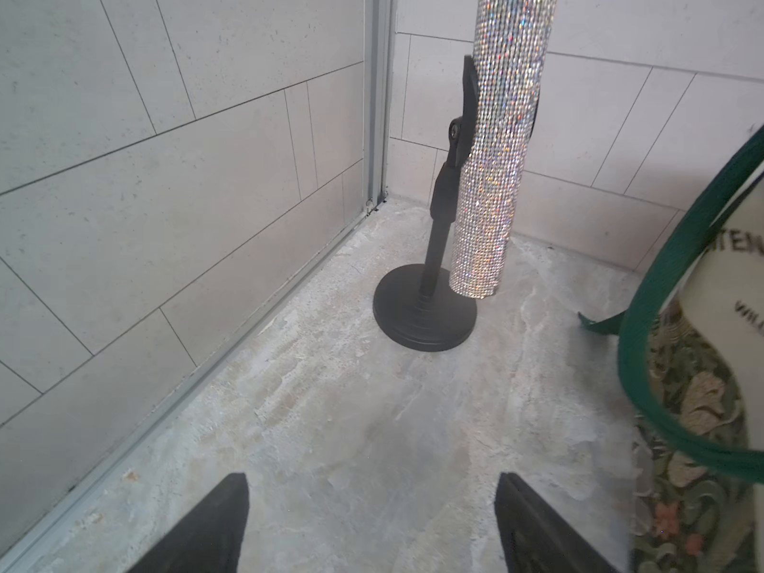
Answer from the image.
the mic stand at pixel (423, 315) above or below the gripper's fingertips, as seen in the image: above
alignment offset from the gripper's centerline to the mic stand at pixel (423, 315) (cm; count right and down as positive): 5, 8
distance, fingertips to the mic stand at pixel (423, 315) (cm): 24
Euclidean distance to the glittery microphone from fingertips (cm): 20
